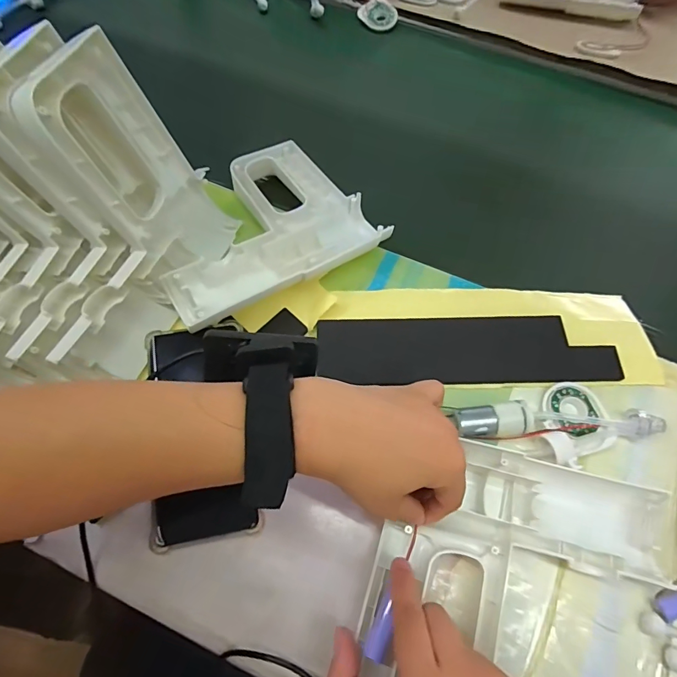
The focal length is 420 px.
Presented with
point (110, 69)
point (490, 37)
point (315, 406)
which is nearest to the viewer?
point (315, 406)

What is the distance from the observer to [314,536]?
0.302m

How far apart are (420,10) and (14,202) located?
2.025ft

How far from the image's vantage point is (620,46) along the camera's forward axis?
601mm

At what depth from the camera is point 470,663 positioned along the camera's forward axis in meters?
0.217

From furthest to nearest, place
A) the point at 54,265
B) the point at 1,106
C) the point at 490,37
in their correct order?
1. the point at 490,37
2. the point at 54,265
3. the point at 1,106

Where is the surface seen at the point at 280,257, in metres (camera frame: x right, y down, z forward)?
(-0.052, -0.072, 0.373)

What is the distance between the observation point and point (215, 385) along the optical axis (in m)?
0.217

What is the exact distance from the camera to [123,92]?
1.021 ft

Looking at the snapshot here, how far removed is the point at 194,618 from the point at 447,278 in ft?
1.117

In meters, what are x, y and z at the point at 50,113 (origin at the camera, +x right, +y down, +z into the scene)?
(-0.181, -0.142, 0.263)

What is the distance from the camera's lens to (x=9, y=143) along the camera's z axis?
27.0cm

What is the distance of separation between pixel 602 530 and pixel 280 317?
11.74 inches

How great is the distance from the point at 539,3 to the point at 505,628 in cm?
85.8

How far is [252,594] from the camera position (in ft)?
0.941

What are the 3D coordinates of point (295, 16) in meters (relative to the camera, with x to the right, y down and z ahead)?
(-0.065, -0.493, 0.639)

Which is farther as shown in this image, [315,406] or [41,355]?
[41,355]

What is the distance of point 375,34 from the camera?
2.041 feet

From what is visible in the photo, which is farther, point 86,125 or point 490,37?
point 490,37

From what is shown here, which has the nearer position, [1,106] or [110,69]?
[1,106]

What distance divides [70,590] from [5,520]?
0.383 metres

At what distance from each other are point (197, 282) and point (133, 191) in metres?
0.090

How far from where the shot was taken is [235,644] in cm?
27.7
